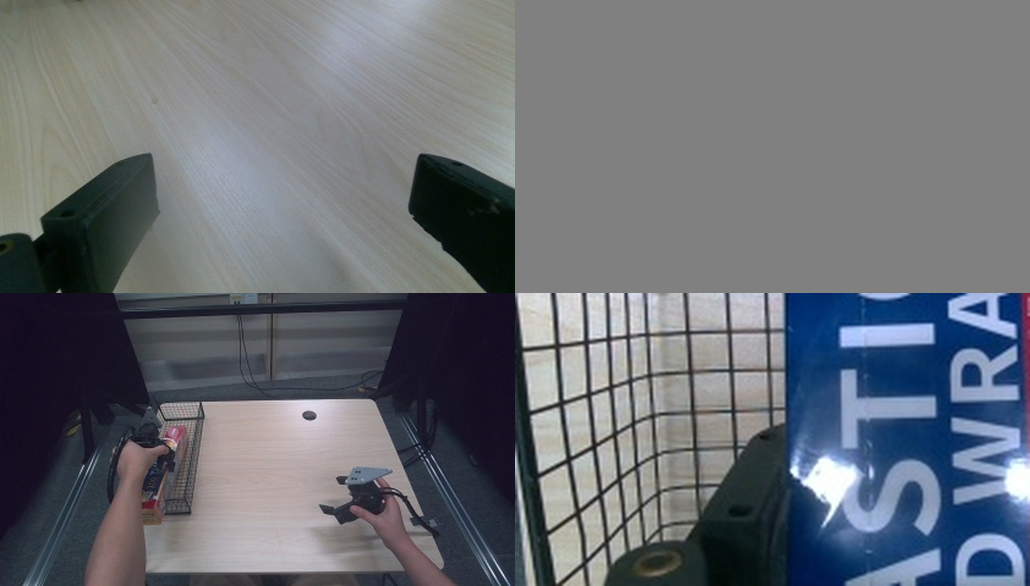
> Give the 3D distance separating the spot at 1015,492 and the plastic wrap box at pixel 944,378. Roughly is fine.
~19 millimetres
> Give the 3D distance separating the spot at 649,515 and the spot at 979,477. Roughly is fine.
~144 millimetres
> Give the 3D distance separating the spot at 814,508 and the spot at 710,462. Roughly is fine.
~119 millimetres
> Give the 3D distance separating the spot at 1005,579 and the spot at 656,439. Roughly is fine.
~142 millimetres
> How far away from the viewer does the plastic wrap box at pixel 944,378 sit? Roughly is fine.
~76 millimetres
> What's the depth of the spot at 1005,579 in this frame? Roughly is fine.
~74 millimetres
